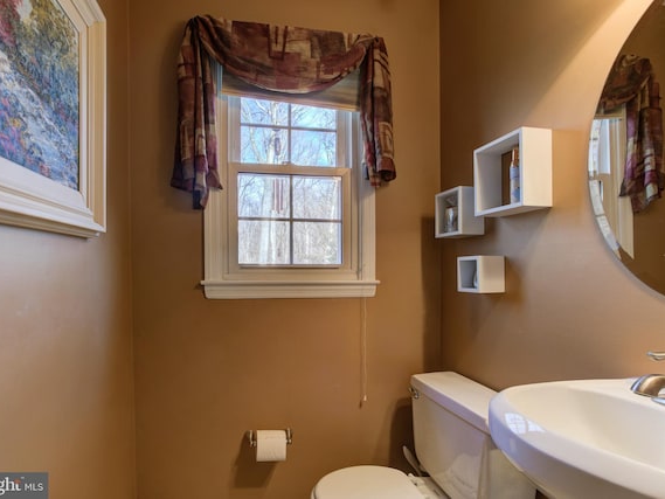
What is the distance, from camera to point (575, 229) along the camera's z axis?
1073 millimetres

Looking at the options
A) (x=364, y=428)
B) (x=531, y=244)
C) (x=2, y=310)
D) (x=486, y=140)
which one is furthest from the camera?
(x=364, y=428)

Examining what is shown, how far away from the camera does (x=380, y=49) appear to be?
67.4 inches

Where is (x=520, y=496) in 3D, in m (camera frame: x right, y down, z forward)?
(0.55, 0.72, 1.12)

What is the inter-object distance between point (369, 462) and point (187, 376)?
896 mm

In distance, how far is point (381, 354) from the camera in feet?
5.81

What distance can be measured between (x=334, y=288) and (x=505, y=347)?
72 centimetres

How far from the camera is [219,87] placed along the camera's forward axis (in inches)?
65.4

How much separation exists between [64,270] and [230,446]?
1041 millimetres

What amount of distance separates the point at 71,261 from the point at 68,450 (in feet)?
1.63

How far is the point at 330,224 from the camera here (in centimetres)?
178

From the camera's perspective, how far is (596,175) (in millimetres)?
1002

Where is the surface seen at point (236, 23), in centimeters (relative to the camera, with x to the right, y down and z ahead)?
(-40, -93, 161)

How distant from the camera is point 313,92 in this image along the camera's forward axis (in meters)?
1.69

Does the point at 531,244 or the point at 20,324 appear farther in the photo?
the point at 531,244

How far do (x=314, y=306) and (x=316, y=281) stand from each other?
12 centimetres

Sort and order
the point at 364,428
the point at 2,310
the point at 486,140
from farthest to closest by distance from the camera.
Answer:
the point at 364,428 > the point at 486,140 > the point at 2,310

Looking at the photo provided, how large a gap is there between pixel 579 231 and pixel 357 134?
1.05 m

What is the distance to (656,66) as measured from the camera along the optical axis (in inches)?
34.8

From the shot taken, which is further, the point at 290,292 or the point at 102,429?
the point at 290,292

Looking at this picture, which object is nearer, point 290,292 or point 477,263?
point 477,263

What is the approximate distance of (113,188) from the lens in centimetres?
141

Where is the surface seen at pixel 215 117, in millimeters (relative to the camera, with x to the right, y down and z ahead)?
(-489, -554, 1639)
